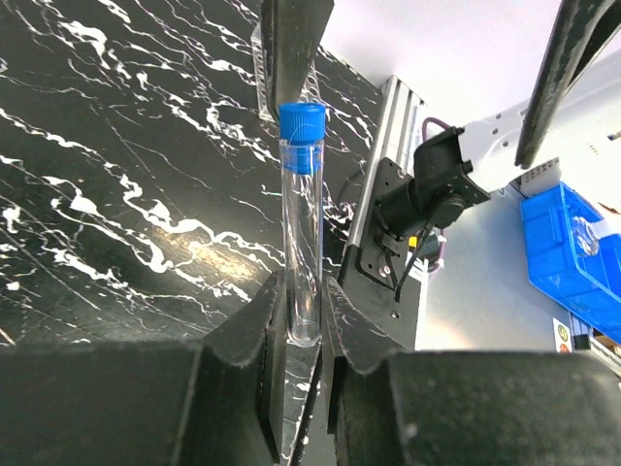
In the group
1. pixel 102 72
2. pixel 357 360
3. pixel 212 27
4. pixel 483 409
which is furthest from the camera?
pixel 212 27

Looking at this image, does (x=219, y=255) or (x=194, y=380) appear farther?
(x=219, y=255)

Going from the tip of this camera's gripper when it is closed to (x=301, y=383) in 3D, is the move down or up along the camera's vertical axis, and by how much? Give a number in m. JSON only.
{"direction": "down", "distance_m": 0.123}

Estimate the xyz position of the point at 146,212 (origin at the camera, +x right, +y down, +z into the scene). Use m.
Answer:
(-0.150, -0.022, 0.342)

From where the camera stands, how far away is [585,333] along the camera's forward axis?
0.715 metres

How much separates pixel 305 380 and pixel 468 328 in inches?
10.98

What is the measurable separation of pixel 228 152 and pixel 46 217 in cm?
18.6

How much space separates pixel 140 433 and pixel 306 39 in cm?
15.8

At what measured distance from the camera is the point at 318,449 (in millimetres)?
347

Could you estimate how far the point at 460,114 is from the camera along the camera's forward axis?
71.7 cm

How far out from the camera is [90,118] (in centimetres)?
34.5

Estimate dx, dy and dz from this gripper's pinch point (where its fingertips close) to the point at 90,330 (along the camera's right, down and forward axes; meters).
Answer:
(-0.166, 0.052, 0.135)

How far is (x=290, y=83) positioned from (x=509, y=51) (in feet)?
1.998

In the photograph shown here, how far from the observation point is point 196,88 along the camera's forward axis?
1.392ft

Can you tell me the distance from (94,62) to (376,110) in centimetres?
40.2

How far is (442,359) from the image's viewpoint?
3.5 centimetres

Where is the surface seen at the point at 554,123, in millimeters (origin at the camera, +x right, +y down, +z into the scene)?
(212, -98, 327)

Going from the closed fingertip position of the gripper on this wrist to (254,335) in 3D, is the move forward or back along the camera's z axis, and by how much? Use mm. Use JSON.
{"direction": "back", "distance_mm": 63}

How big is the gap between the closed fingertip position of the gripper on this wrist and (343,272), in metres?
0.300

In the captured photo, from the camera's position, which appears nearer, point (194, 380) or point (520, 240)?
point (194, 380)

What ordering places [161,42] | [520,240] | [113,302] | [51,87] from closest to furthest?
[113,302]
[51,87]
[161,42]
[520,240]

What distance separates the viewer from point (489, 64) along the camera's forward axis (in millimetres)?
629

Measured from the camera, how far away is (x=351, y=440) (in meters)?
0.070

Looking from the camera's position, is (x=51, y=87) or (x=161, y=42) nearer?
(x=51, y=87)

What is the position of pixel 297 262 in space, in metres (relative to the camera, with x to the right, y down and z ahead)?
(-0.005, 0.008, 0.121)

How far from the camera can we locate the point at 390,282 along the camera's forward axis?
18.44 inches

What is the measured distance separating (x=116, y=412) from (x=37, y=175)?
348 millimetres
